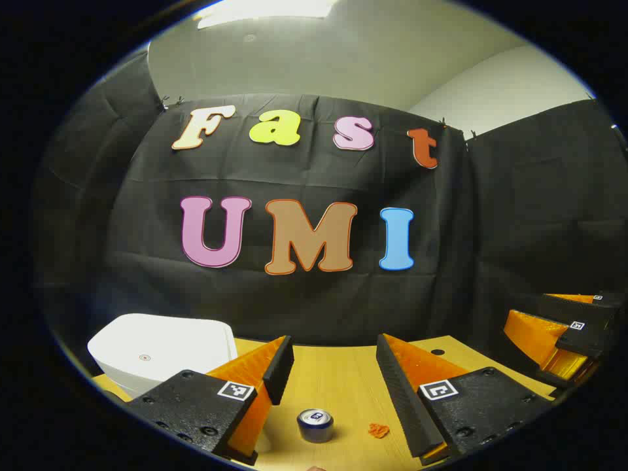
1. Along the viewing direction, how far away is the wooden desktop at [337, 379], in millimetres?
441 mm.
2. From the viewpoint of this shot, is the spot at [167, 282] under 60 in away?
Yes.
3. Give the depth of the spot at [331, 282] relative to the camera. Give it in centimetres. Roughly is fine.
70 cm.
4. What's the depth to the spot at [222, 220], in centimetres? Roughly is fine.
70 cm.
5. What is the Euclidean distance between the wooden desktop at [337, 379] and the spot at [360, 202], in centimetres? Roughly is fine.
68 cm.
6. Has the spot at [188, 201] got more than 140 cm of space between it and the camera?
No.
